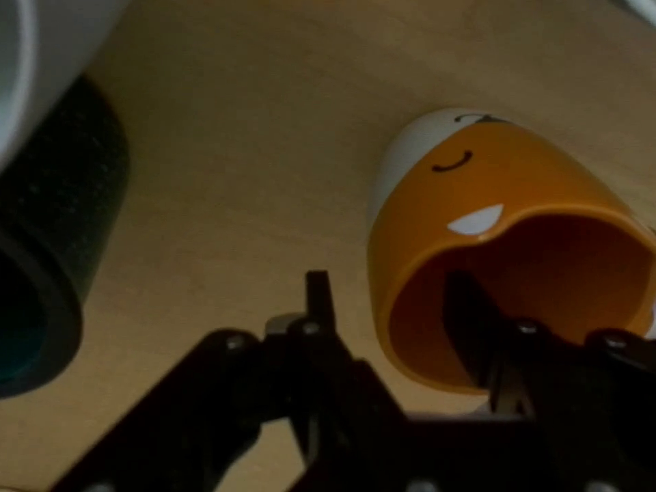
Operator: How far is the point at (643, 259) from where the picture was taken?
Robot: About 6.1 inches from the camera.
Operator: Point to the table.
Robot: (236, 170)
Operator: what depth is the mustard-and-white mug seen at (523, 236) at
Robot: Roughly 8.0 inches.
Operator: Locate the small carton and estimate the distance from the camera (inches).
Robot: I can't answer that: there isn't a small carton in the photo.
